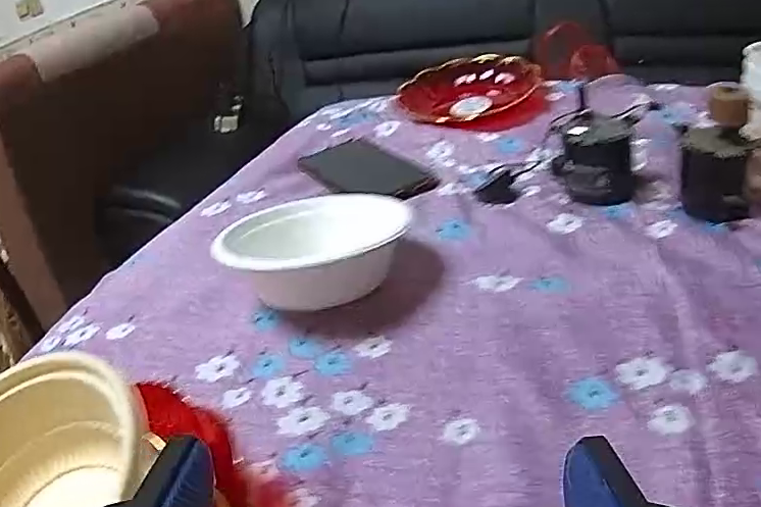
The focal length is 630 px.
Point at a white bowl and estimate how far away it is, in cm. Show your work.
Location: (331, 266)
Endpoints: (241, 270), (404, 233)
Size in the image = sqrt((404 - 241)^2 + (270 - 233)^2) = 167 px
True size ≈ 9.8 cm
Depth = focal length * true size / size in the image = 630 * 9.8 / 167 = 37.0 cm
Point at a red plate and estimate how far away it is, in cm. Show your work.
Location: (466, 91)
Endpoints: (399, 105), (542, 80)
Size in the image = sqrt((542 - 399)^2 + (105 - 80)^2) = 145 px
True size ≈ 16.4 cm
Depth = focal length * true size / size in the image = 630 * 16.4 / 145 = 71.3 cm
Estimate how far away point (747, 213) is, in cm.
39.1
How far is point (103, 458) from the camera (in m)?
0.253
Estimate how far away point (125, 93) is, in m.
1.443
